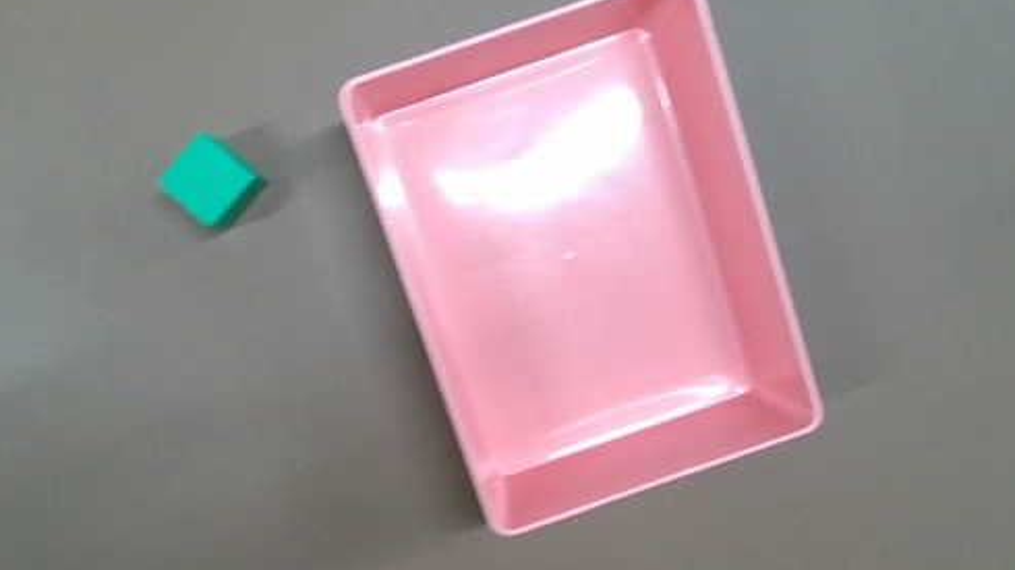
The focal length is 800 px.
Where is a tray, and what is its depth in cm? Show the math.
Location: (779, 345)
Edge pixels: (415, 313), (759, 196)
Apparent span = sqrt((759 - 415)**2 + (313 - 196)**2) = 363 px
Physical span ~ 25.9 cm
Distance from the camera = focal length * physical span / apparent span = 800 * 25.9 / 363 = 57.1 cm
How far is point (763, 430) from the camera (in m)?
0.582
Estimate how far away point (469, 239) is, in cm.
62.3
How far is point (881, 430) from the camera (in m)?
0.660
